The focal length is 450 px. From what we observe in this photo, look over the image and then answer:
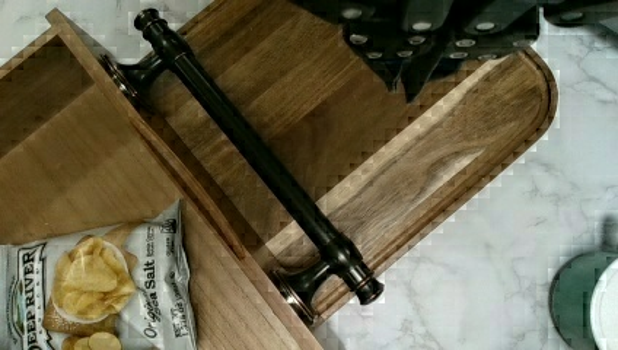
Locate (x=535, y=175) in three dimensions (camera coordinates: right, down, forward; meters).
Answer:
(0.212, 0.005, 0.436)

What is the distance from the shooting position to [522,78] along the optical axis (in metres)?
0.438

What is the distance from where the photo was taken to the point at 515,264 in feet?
1.396

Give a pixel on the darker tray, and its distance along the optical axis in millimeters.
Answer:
(451, 153), 432 millimeters

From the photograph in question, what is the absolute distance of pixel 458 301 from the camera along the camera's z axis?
42.3cm

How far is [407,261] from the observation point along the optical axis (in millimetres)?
432

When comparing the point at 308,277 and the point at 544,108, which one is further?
the point at 544,108

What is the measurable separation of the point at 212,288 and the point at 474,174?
10.44 inches

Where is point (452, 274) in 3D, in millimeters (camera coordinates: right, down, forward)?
(129, 99, 427)

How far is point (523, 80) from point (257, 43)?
10.43 inches

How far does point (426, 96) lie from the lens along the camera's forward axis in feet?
1.443

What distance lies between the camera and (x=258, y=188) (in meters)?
0.433

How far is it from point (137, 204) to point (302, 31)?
233 millimetres

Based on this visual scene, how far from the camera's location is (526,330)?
0.416m

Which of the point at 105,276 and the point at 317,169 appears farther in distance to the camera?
the point at 317,169

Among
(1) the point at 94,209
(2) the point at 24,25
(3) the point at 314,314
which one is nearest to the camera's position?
(3) the point at 314,314

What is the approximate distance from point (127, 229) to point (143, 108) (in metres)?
0.103

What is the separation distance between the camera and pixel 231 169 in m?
0.436
